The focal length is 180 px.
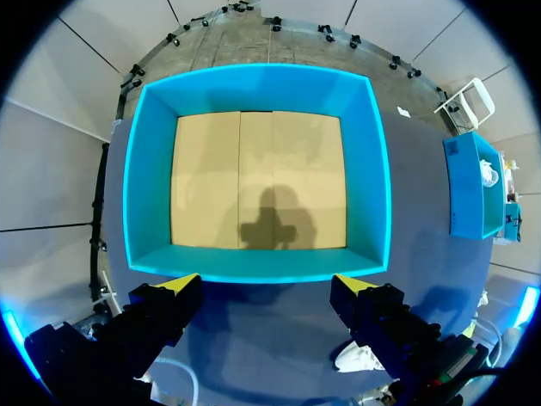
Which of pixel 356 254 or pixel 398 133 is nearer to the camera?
pixel 356 254

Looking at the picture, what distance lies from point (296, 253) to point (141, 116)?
1.159 ft

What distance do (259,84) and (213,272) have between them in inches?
11.49

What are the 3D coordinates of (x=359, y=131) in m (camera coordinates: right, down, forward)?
(0.152, -0.123, 0.266)

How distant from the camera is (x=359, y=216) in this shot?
0.29 m

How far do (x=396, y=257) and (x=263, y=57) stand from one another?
5.070 ft

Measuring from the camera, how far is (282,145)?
0.34 m

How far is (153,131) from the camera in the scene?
25.5 centimetres

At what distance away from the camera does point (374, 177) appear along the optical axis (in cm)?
23.8

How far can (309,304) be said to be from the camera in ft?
1.11

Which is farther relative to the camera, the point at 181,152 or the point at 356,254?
the point at 181,152

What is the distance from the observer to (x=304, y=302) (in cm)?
34.0

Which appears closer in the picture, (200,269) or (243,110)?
(200,269)

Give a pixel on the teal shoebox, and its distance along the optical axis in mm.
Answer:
[147,187], 255 mm

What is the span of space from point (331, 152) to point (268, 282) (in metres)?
0.27

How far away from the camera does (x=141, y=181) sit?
236 mm

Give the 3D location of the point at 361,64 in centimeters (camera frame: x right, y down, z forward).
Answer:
(81.1, -123.1, 111.2)

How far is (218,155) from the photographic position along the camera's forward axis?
0.34 meters
